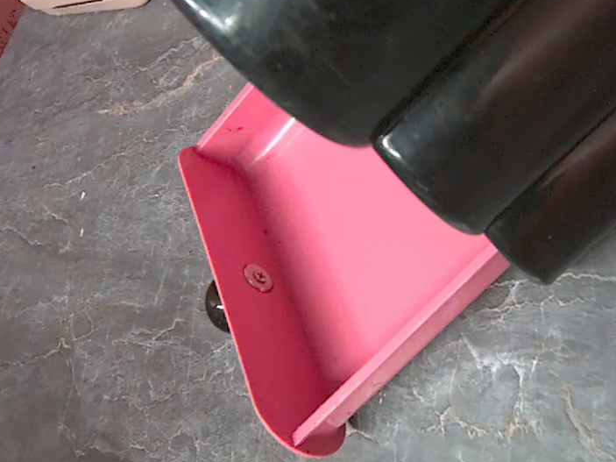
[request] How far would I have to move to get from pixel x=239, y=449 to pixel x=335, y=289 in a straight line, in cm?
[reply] 8.9 cm
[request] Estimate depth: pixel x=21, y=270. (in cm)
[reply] 51.6 cm
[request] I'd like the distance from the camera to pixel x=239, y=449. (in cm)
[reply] 32.0 cm
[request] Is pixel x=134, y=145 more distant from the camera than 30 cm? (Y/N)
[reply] Y
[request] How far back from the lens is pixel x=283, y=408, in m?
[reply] 0.261 m
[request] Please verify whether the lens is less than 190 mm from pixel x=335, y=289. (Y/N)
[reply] N
